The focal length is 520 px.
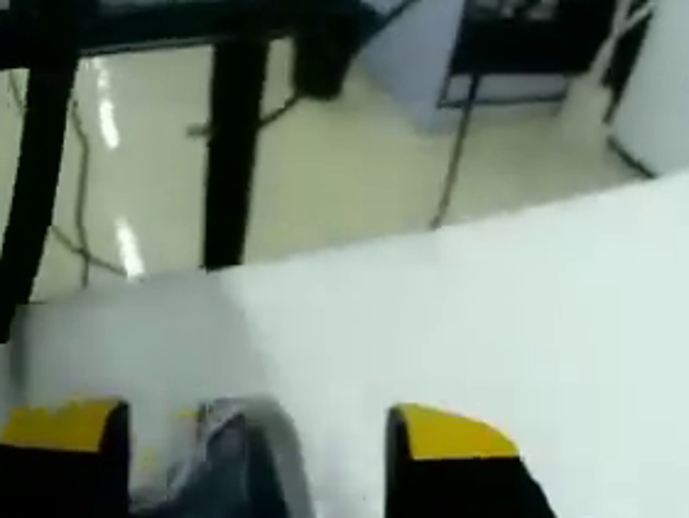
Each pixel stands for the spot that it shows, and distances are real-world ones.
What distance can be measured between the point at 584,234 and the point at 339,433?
192mm

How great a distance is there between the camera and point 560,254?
25.7 centimetres

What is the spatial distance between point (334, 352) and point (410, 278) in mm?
54

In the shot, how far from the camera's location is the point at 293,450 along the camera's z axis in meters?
0.151

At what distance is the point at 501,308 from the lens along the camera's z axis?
0.218 m

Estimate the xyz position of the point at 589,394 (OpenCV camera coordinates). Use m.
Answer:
(0.101, 0.057, 0.192)

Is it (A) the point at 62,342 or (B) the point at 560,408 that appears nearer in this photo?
(A) the point at 62,342

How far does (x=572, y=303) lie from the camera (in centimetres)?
23.1

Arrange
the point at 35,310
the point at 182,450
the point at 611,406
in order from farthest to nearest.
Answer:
the point at 611,406
the point at 35,310
the point at 182,450

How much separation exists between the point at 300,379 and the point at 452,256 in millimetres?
100

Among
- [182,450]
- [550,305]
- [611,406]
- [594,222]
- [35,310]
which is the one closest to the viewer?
[182,450]

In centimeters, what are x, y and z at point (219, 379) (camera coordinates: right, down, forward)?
(-3.9, 4.0, 16.4)

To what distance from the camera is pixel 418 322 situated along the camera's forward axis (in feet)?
0.663

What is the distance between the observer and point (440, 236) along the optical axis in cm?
24.5

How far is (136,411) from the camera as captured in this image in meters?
0.144

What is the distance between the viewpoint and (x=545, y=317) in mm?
220

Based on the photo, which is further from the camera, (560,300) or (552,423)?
(560,300)

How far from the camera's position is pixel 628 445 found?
176 mm

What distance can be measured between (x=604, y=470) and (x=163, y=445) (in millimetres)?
153

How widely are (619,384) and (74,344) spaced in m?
0.213

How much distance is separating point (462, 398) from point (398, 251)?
76 millimetres

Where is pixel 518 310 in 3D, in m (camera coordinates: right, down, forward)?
(0.077, 0.024, 0.220)
